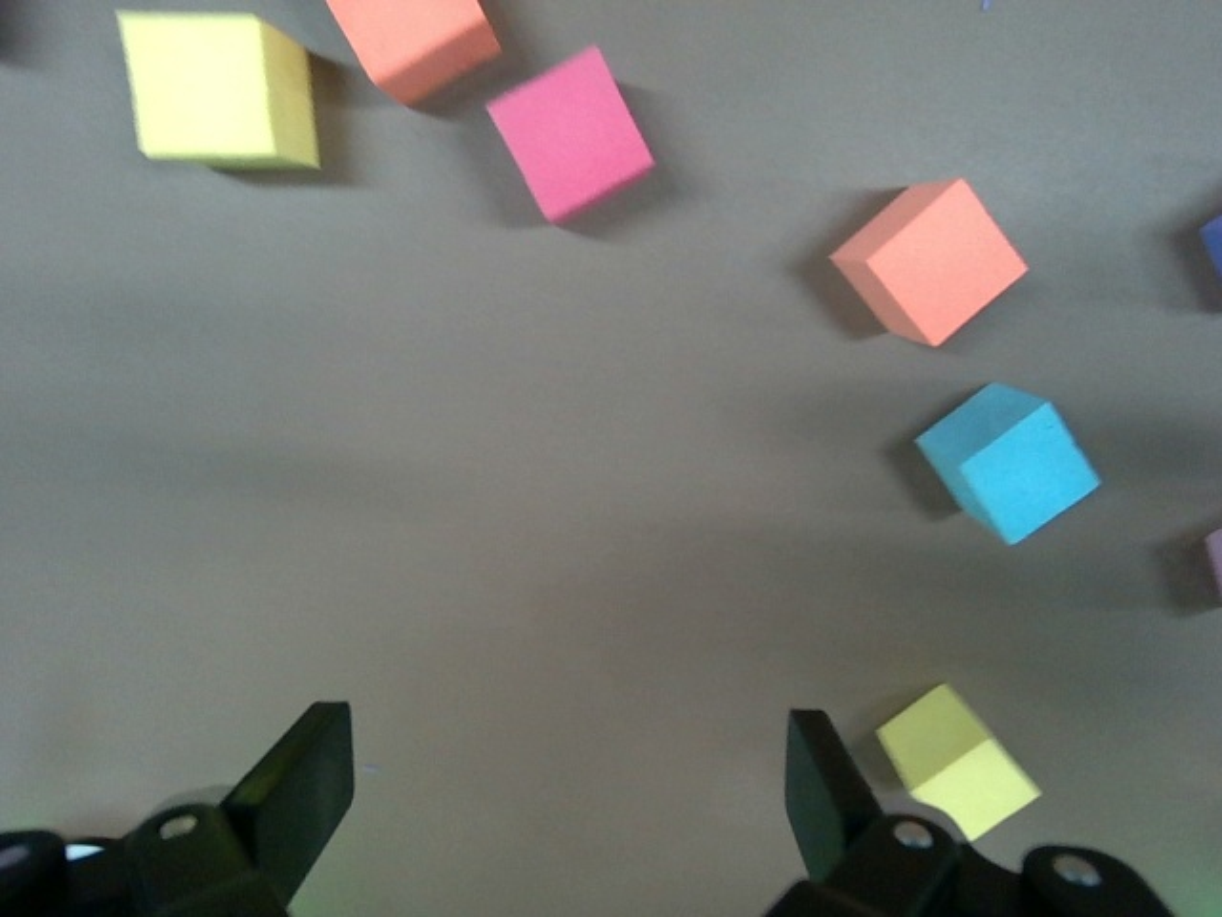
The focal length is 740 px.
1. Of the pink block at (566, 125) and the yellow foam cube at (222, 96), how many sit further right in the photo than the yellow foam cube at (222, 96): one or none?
one
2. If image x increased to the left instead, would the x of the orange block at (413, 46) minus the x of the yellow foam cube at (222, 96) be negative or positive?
negative
